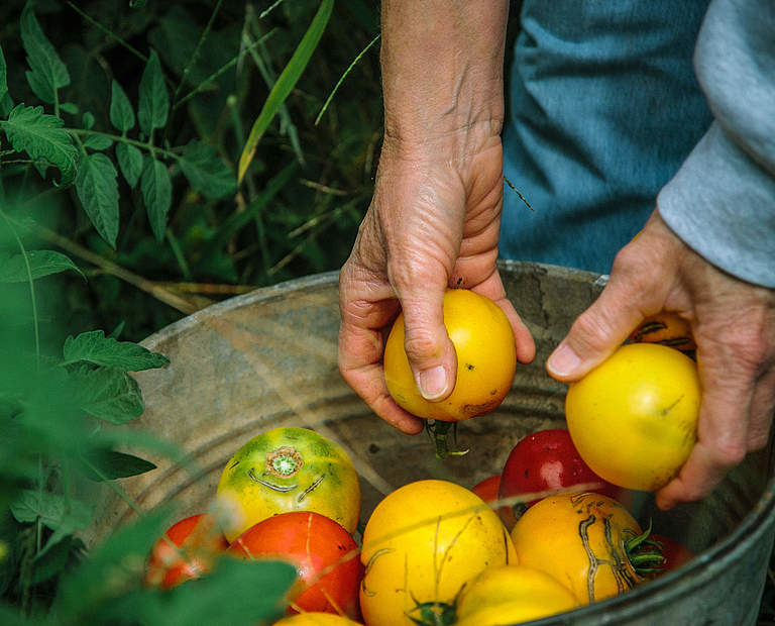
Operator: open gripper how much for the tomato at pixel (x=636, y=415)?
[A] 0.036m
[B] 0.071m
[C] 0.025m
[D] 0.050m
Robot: B
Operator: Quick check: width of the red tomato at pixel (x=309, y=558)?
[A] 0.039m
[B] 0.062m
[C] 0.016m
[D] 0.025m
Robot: B
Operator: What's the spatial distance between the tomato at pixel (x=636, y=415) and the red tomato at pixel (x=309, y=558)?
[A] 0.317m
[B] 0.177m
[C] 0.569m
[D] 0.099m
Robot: B
